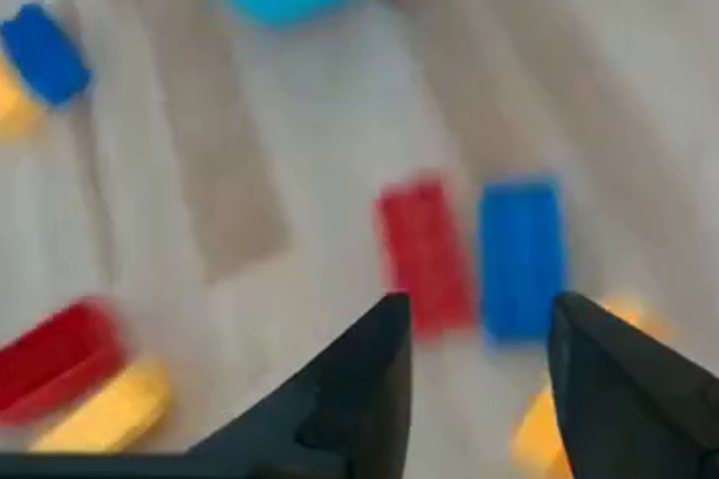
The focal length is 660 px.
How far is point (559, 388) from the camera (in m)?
0.103
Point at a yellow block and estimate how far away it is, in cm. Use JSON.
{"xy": [1, 106], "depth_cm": 37.4}
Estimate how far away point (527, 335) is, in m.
0.261
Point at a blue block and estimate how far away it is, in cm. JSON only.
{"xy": [520, 228], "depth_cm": 27.1}
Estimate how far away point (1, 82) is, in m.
0.378
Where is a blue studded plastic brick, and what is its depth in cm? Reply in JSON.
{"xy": [41, 53], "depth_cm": 37.9}
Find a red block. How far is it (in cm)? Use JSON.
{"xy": [41, 370], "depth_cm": 30.7}
